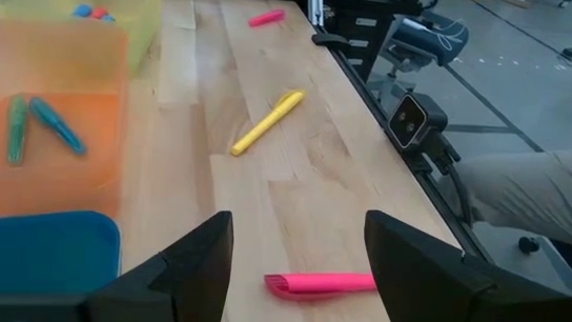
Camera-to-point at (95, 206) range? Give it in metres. Depth: 0.200 meters.
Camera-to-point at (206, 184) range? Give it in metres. Depth: 0.276 meters.
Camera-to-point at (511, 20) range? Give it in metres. Depth: 4.055 meters.
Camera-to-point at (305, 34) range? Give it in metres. Depth: 0.552 meters.
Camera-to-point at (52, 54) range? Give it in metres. Depth: 0.300 meters.
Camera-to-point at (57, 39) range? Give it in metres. Depth: 0.295 meters.
